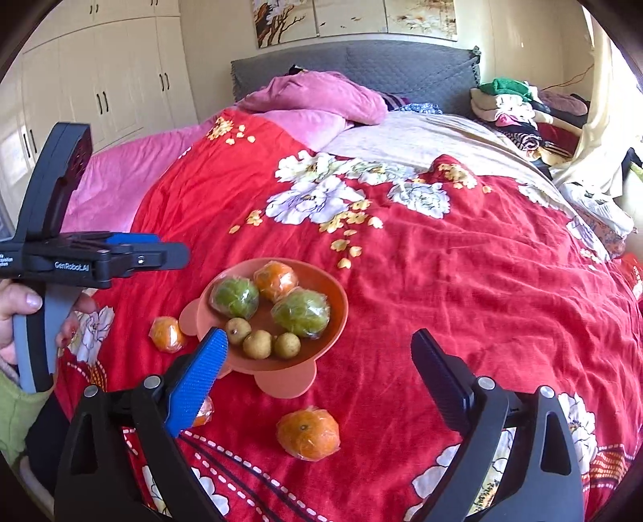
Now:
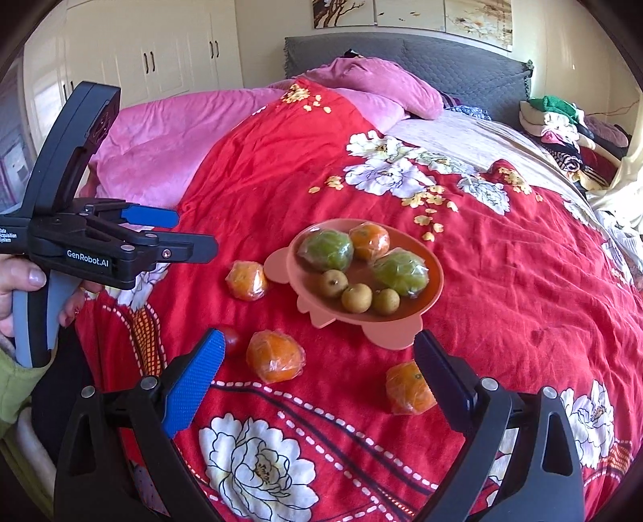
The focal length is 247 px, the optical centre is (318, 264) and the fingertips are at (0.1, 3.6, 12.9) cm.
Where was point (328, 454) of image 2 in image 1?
[240, 492]
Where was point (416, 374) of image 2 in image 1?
[302, 425]
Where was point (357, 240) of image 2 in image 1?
[260, 283]
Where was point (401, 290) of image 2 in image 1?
[299, 333]
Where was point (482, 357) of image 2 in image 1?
[392, 400]
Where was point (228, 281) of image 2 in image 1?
[150, 337]
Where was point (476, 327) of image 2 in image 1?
[387, 364]
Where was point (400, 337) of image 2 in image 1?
[292, 385]
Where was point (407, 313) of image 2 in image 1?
[303, 358]
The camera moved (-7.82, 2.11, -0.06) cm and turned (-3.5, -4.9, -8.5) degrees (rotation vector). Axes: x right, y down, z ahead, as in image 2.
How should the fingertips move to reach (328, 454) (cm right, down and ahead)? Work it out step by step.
Match in image 1: (240, 492)
Lens distortion: too large to triangulate
Depth ≈ 13.2 cm
Right of the camera ≈ 0.7 cm
Down from the camera ≈ 13.0 cm
Offset = (right, down, depth) − fingertips = (0.7, 13.0, 13.2) − (0.1, 3.6, 12.9) = (0.6, 9.4, 0.3) cm
Is that point where the fingertips would close? no
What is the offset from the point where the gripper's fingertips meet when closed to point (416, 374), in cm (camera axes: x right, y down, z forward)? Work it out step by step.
Match in image 1: (302, 425)
Lens distortion: too large to triangulate
Depth ≈ 14.2 cm
Right of the camera ≈ 6.5 cm
Down from the camera ≈ 7.3 cm
Offset = (right, down, depth) − fingertips = (6.5, 7.3, 14.2) − (0.1, 3.6, 12.9) = (6.4, 3.7, 1.3) cm
Is that point where the fingertips would close? no
